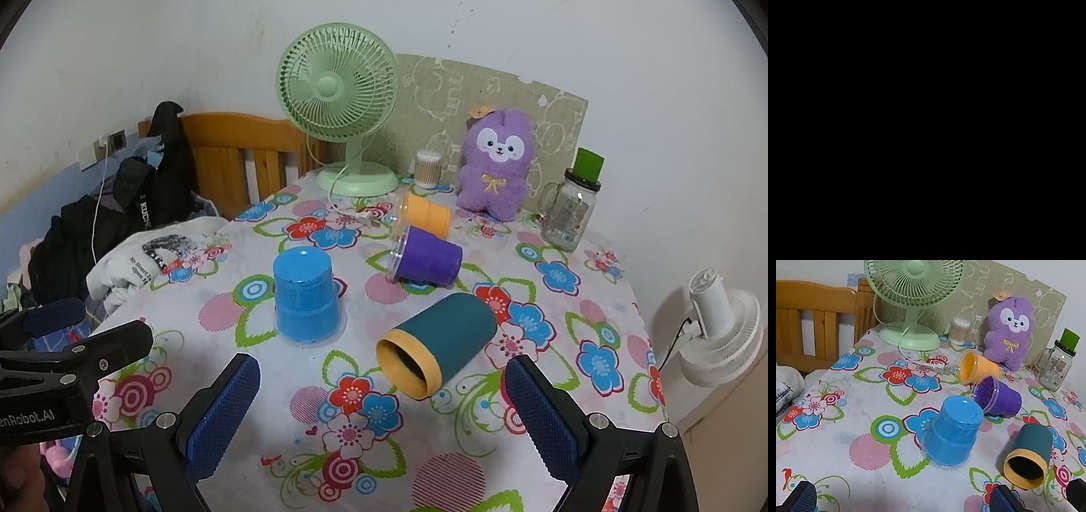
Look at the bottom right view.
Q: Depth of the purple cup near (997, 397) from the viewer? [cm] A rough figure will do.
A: Around 35 centimeters.
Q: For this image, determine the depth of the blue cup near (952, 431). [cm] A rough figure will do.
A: Around 25 centimeters.
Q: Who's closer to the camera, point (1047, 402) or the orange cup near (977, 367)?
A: The orange cup near (977, 367).
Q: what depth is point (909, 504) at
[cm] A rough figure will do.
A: Around 22 centimeters.
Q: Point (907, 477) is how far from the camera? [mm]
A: Around 252 millimeters.
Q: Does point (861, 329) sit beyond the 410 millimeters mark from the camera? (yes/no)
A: Yes.
